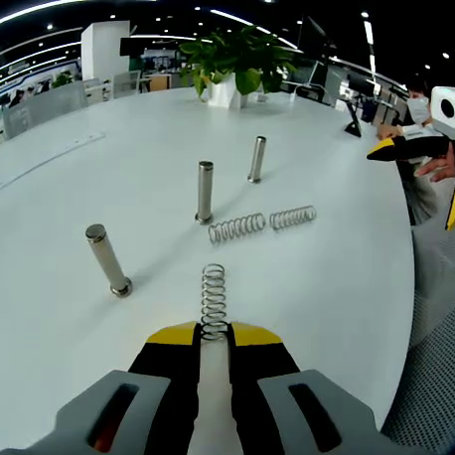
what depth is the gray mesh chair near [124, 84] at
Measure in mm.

2252

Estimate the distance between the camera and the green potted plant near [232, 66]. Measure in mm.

443

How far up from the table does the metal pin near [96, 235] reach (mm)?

59

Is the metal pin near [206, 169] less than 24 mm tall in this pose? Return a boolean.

False

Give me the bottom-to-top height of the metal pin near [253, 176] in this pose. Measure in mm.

56

